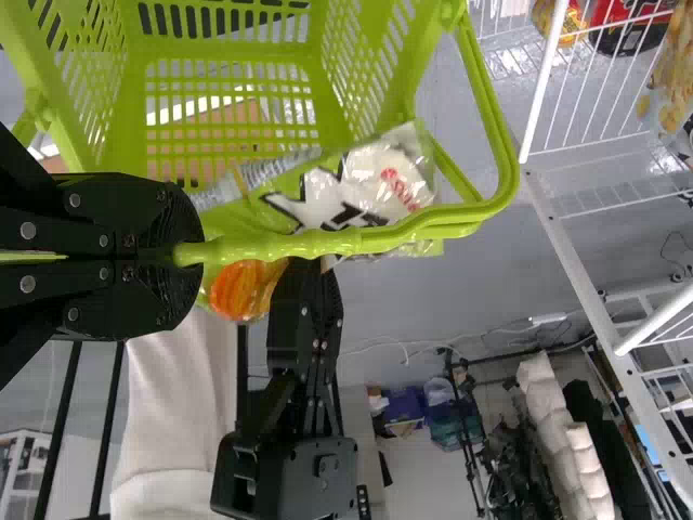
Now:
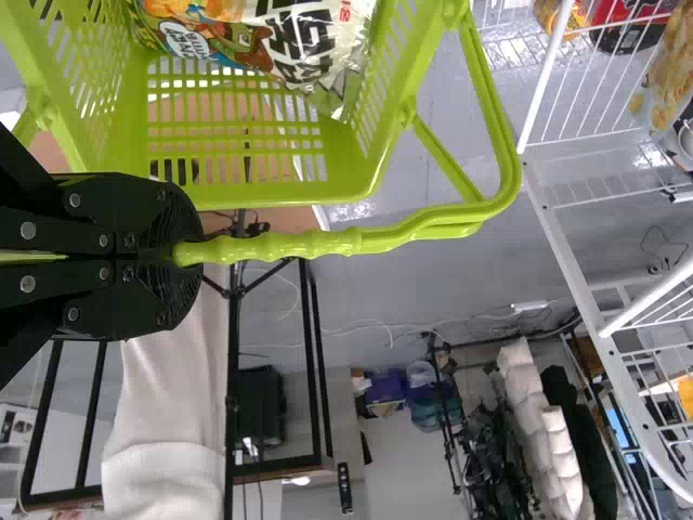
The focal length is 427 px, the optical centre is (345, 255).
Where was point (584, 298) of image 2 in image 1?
[595, 312]
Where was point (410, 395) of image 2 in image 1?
[429, 414]
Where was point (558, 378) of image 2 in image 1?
[581, 393]
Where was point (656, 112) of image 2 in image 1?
[665, 113]
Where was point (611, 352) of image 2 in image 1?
[629, 372]
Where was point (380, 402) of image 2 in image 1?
[398, 421]
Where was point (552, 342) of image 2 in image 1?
[574, 355]
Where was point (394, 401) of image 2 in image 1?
[413, 420]
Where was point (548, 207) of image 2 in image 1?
[554, 217]
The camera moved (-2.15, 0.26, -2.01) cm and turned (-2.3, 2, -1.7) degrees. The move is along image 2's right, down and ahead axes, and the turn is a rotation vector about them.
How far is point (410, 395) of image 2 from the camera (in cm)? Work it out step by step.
Same point in image 1: (429, 414)
Lens distortion: small
With the camera's turn undone = (429, 414) rotated by (2.3, -2, 1.7) degrees = (408, 396)
Shift in x = 408 − 410 = -2 px, too small to triangulate
Estimated depth ≈ 352.3 cm
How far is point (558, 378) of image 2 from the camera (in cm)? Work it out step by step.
Same point in image 1: (581, 393)
Lens distortion: small
With the camera's turn undone = (581, 393) rotated by (2.3, -2, 1.7) degrees = (555, 378)
Shift in x = 555 − 558 = -3 px, too small to triangulate
Estimated depth ≈ 287.5 cm
